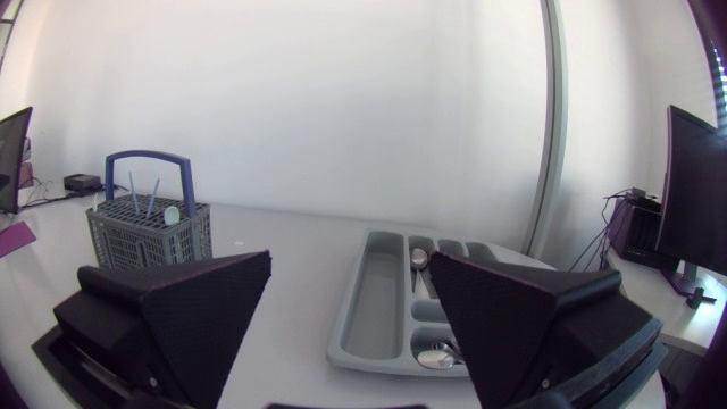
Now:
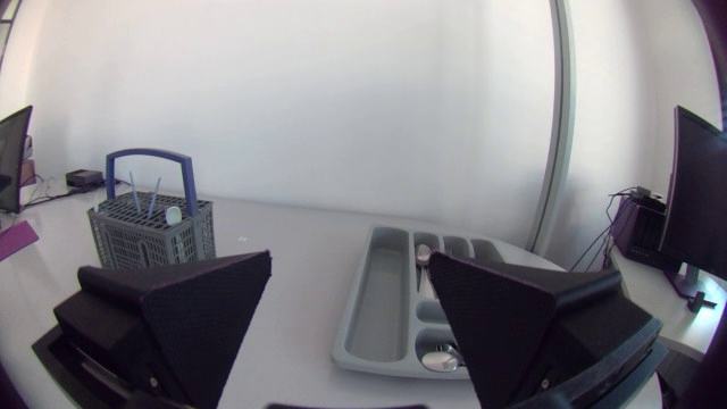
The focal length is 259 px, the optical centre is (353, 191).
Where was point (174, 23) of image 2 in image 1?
[173, 29]
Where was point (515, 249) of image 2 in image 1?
[510, 252]
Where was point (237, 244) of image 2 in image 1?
[234, 248]
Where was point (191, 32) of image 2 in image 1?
[189, 38]
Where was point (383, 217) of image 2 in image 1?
[378, 222]
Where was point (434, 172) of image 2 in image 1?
[428, 177]
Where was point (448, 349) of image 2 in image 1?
[443, 347]
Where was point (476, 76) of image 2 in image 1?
[469, 83]
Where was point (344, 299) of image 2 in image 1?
[340, 300]
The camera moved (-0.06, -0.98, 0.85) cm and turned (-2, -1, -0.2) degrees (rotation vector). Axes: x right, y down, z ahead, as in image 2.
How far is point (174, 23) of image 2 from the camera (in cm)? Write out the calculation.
Match in image 1: (173, 29)
Lens distortion: too large to triangulate
Depth ~ 65.1 cm
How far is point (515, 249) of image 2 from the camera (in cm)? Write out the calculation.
Match in image 1: (510, 252)
Lens distortion: too large to triangulate
Depth ~ 60.8 cm
